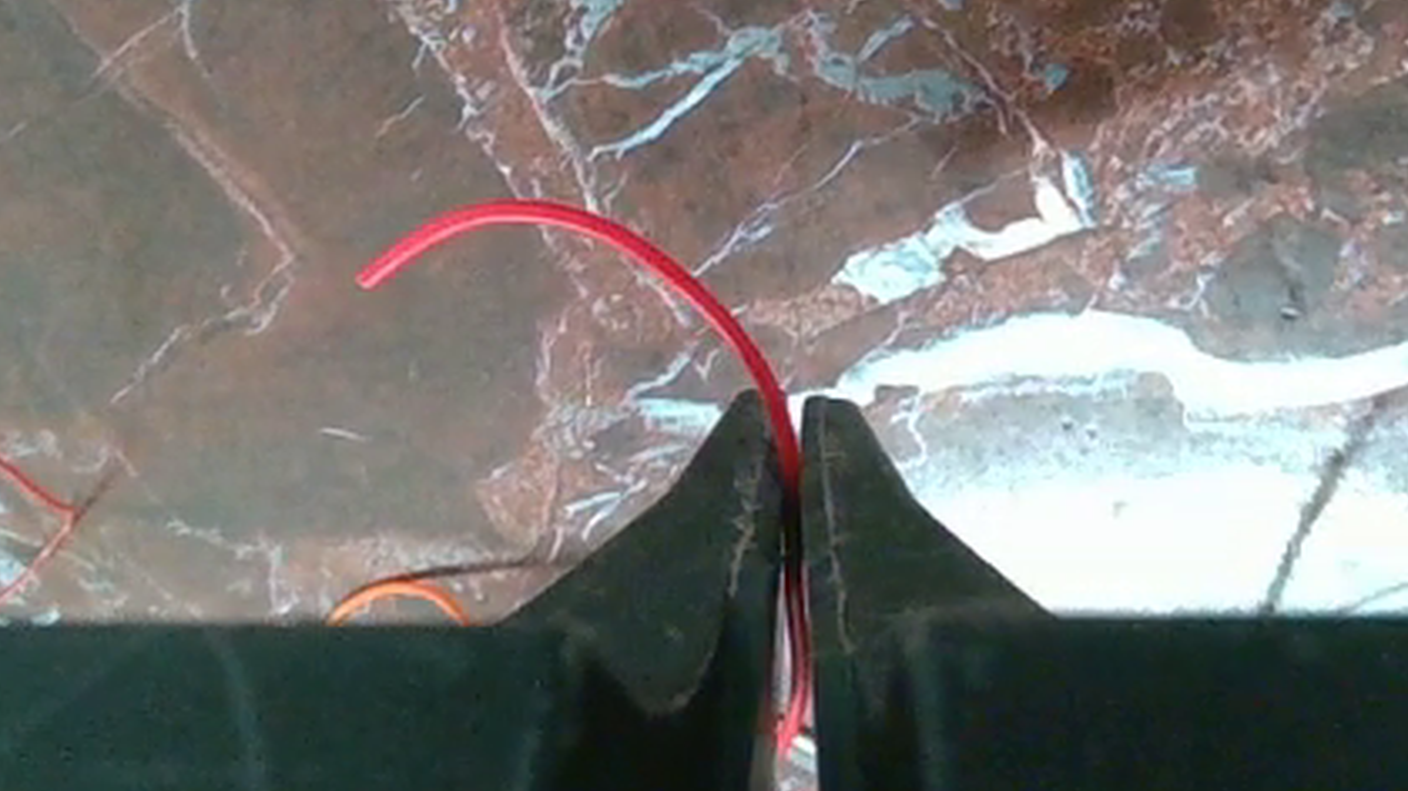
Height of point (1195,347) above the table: 0 inches
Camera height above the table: 5 inches
